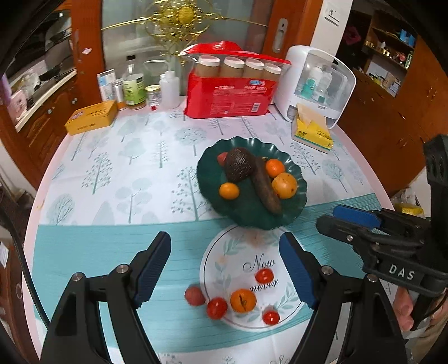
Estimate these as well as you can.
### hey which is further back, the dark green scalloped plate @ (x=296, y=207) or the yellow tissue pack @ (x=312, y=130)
the yellow tissue pack

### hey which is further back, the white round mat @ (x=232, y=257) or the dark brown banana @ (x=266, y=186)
the dark brown banana

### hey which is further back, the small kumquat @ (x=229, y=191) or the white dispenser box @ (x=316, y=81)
the white dispenser box

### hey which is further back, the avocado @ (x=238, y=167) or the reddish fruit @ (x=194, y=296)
the avocado

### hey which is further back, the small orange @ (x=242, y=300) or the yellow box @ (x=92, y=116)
the yellow box

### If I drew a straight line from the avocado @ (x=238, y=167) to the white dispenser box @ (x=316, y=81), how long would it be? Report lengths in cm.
around 49.5 cm

